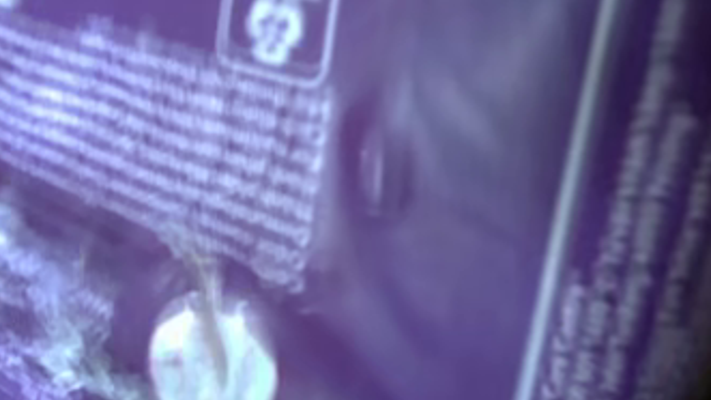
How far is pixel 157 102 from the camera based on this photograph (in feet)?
0.195

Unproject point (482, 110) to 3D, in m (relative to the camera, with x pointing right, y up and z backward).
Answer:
(0.008, 0.006, -0.043)

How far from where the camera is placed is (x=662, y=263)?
4.5cm

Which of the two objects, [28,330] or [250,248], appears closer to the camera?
[250,248]

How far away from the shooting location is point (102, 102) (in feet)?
0.209

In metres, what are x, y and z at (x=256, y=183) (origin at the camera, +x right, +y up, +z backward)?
(-0.007, 0.001, -0.054)

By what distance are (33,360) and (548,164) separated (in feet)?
0.255

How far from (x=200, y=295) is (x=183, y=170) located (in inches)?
0.43

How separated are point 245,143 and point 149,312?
0.023 meters

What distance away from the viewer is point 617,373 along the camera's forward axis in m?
0.048

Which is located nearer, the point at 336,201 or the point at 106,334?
the point at 336,201

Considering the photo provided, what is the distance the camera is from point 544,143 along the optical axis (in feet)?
0.138

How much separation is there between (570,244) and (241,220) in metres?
0.026

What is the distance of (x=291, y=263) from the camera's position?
0.176 feet

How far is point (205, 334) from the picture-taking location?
0.204ft

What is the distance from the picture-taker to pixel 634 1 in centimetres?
3.8

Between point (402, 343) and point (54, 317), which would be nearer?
point (402, 343)

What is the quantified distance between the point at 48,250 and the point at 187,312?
0.075 ft

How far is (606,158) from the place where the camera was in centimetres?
4.2

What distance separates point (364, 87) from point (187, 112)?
0.018 meters

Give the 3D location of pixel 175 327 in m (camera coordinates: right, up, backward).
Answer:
(-0.016, -0.012, -0.065)
